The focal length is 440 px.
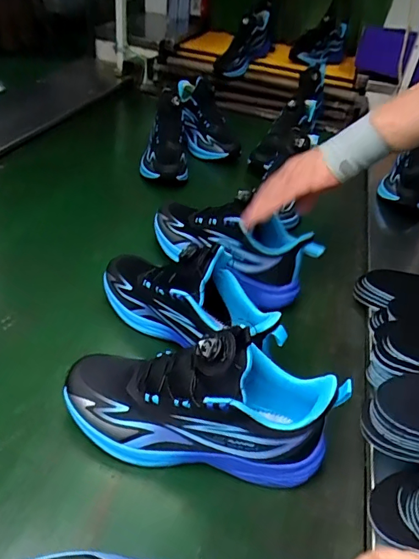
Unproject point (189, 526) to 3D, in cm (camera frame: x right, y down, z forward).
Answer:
(-1.9, 24.4, 43.1)

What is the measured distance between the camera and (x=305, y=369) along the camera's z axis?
0.59 metres

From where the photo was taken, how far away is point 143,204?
87.7cm

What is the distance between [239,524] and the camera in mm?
435

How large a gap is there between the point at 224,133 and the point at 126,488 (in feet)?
2.72

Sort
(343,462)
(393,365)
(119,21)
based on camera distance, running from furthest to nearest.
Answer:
(119,21) > (343,462) > (393,365)

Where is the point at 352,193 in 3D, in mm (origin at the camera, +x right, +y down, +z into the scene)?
(247, -147, 753)

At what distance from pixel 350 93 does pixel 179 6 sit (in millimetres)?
714

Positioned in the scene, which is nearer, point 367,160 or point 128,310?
point 367,160

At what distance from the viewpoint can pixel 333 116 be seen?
52.40 inches

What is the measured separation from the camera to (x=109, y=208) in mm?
947

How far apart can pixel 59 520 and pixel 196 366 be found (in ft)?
0.64

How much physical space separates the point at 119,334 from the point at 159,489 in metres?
0.22

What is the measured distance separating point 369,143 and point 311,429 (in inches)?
12.72

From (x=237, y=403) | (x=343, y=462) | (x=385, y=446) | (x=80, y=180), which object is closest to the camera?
(x=237, y=403)

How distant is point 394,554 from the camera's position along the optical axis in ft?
0.95

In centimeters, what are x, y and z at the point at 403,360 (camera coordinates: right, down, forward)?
(21.0, 8.8, 47.3)

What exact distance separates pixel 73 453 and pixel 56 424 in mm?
39

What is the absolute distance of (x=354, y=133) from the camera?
50.7 cm

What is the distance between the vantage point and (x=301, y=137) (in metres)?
0.79

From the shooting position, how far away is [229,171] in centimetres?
100.4

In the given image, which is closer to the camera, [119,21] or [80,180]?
[80,180]

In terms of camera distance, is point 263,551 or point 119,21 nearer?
point 263,551
